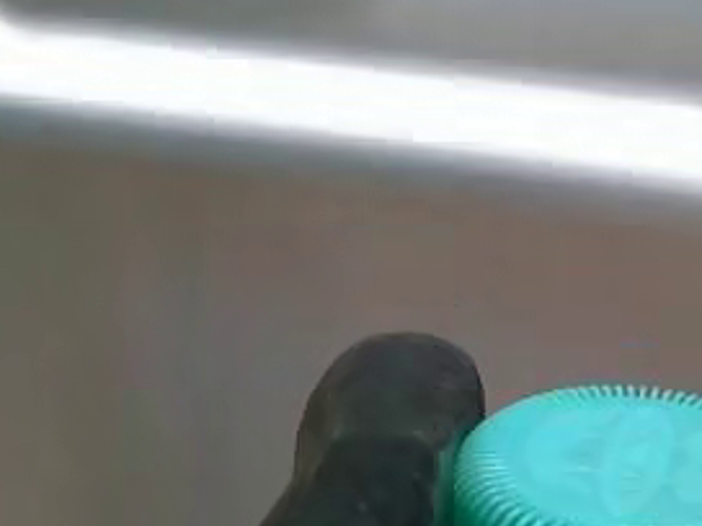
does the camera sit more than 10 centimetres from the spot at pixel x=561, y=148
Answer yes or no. yes
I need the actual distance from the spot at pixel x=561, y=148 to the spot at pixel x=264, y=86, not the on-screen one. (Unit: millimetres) 46 millimetres
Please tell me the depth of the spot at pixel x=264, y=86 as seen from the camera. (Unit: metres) 0.164 metres
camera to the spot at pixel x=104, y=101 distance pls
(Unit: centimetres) 17.6 centimetres
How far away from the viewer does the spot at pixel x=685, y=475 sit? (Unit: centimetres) 7.4 centimetres
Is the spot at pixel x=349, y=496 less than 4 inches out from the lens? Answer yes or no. yes
